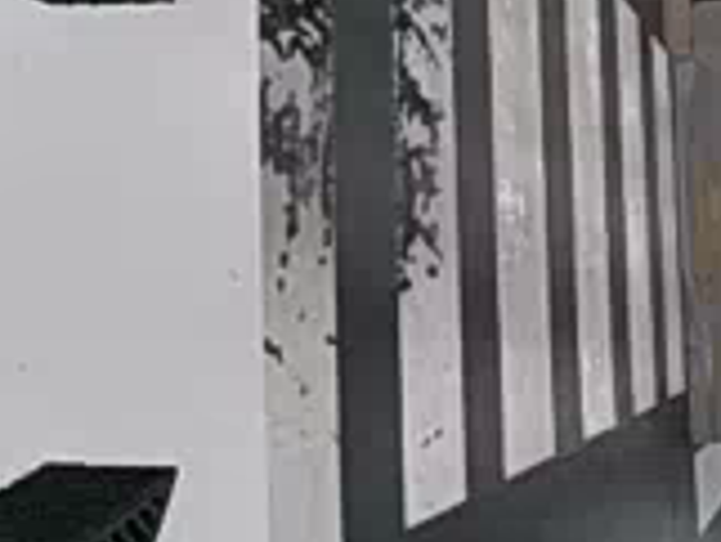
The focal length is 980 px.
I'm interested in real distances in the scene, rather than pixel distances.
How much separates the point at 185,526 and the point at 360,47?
1978mm

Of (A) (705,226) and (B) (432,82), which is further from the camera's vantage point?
(A) (705,226)

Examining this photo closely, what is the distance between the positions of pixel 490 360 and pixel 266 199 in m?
1.32

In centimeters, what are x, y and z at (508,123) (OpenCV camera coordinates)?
(52.7, -52.4, 339.3)

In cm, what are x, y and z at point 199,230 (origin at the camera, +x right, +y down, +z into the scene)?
(-10.2, -2.7, 66.1)

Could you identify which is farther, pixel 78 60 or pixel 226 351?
pixel 226 351

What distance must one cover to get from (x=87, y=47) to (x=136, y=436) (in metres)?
0.23

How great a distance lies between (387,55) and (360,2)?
6.70 inches

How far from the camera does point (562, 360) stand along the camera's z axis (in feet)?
12.60

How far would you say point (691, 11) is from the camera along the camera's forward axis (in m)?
6.32

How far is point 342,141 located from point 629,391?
2943mm

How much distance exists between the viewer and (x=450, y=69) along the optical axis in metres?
2.98

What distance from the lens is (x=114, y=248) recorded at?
59.3 cm

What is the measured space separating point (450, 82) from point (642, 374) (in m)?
2.69

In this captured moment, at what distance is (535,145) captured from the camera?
3654 millimetres

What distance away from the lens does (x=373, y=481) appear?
95.65 inches

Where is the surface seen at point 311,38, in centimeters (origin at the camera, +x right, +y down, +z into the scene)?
(-10.6, -53.6, 225.7)

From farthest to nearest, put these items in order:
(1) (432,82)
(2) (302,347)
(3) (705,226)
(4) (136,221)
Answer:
(3) (705,226) > (1) (432,82) > (2) (302,347) > (4) (136,221)

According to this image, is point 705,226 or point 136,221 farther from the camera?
point 705,226

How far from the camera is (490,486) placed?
3104 mm

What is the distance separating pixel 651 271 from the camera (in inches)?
214.23

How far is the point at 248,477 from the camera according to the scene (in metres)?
0.69

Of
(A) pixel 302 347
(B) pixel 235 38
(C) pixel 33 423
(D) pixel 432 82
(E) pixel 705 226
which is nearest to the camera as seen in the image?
(C) pixel 33 423
